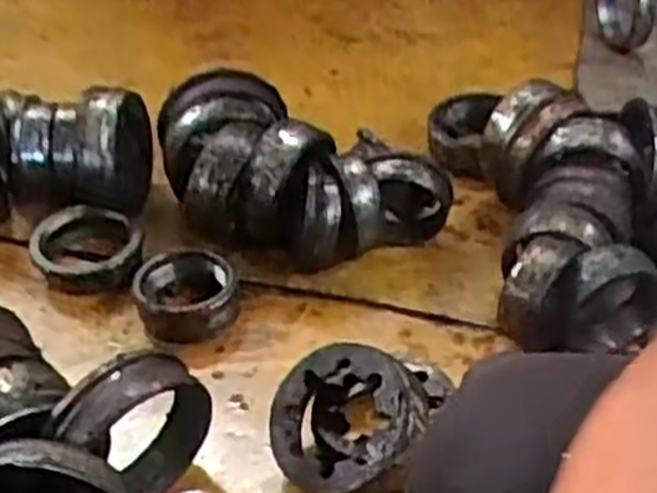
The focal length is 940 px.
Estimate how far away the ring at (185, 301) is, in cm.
126.3
